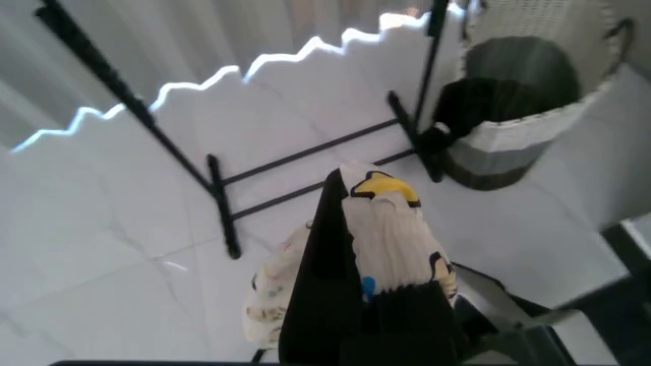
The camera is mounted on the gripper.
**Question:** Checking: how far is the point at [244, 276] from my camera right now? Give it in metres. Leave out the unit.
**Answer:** 1.018

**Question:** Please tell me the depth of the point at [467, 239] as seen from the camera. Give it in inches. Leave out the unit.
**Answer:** 40.3

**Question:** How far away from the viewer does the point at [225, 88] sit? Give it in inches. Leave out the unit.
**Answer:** 54.1

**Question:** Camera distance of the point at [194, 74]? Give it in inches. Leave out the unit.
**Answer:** 53.0

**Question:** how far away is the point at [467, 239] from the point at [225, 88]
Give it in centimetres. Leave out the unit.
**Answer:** 108.7

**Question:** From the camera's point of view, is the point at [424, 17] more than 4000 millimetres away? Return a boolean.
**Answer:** false

